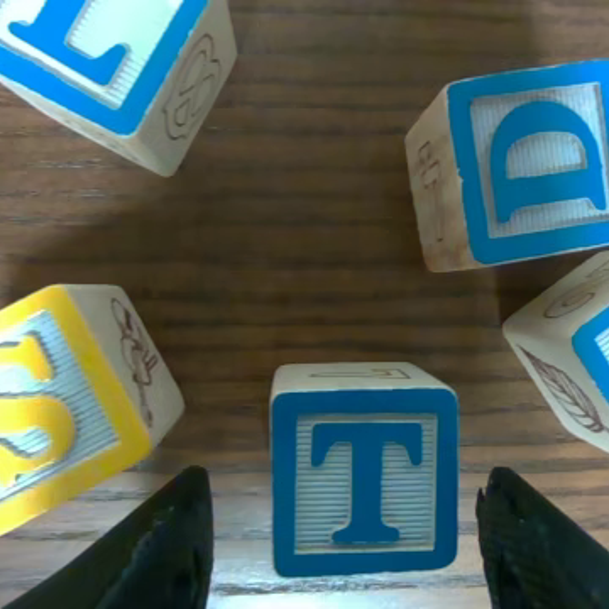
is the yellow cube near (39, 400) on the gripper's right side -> no
